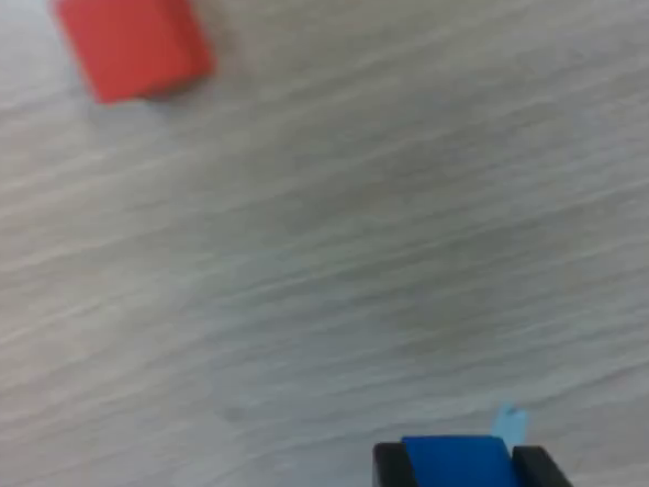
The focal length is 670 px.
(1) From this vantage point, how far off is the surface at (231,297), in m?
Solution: 0.206m
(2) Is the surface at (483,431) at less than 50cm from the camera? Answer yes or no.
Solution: yes
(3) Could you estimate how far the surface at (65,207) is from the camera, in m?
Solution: 0.201m
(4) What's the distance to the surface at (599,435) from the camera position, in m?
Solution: 0.209m
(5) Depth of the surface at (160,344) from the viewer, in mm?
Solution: 214mm
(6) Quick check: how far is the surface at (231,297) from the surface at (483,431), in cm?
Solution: 9.0cm
